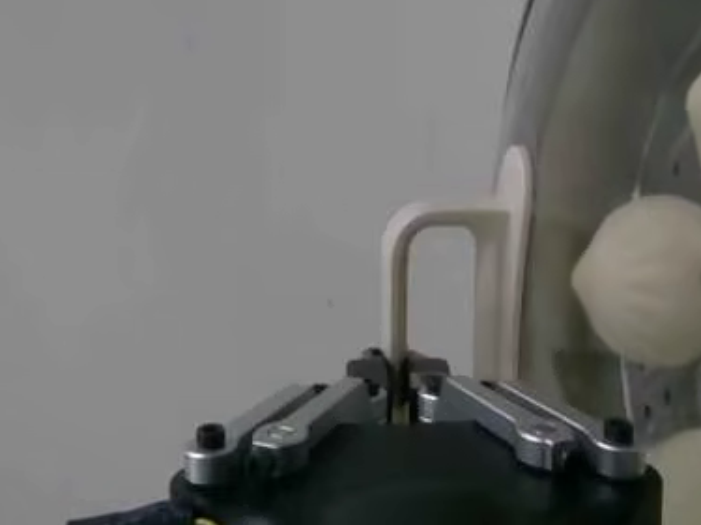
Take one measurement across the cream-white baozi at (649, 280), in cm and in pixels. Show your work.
Physical span ≈ 7.3 cm
Endpoints: (649, 197), (649, 363)
Span in pixels = 363 - 197 = 166 px
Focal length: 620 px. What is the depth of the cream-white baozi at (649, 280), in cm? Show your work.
Depth = focal length × physical span / span in pixels = 620 × 7.3 / 166 = 27.3 cm
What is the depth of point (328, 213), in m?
0.56
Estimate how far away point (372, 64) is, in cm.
54.1
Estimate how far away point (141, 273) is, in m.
0.57
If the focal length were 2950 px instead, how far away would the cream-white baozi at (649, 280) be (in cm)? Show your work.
Depth = focal length × physical span / span in pixels = 2950 × 7.3 / 166 = 129.7 cm
